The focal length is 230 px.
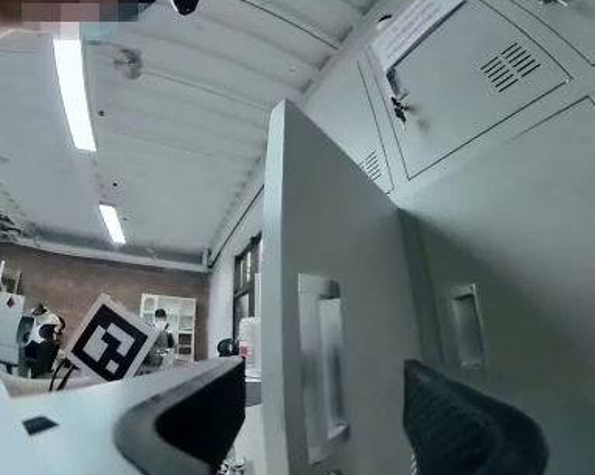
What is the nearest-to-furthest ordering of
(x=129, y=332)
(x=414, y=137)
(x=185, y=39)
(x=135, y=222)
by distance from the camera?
1. (x=129, y=332)
2. (x=414, y=137)
3. (x=185, y=39)
4. (x=135, y=222)

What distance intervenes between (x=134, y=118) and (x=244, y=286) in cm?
260.9

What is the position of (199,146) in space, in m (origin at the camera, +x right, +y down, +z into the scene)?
(-0.964, -0.882, 2.151)

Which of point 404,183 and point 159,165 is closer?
point 404,183

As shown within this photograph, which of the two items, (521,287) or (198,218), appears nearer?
(521,287)

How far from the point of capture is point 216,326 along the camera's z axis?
3775 mm

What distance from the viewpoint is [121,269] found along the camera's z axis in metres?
3.918

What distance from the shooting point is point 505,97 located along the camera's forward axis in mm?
199

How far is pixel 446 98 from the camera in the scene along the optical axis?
27.9 centimetres

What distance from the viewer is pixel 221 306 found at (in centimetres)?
374.0

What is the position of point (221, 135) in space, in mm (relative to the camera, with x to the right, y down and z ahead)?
(-716, -939, 2052)

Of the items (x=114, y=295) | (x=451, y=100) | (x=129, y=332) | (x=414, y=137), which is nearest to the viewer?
(x=129, y=332)

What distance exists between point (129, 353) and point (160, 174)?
282.5 cm

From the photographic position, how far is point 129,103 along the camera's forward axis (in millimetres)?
1594

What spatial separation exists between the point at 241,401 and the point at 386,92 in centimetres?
51.8

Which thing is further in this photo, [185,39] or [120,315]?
[185,39]

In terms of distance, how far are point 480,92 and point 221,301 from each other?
4.048 metres

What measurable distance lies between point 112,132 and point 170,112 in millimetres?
675

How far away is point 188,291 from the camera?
4.295 m

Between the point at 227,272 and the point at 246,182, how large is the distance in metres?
1.886

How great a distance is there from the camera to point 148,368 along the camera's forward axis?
167mm

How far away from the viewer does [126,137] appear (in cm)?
191.3

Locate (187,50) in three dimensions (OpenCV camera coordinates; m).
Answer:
(-0.782, -1.276, 1.304)
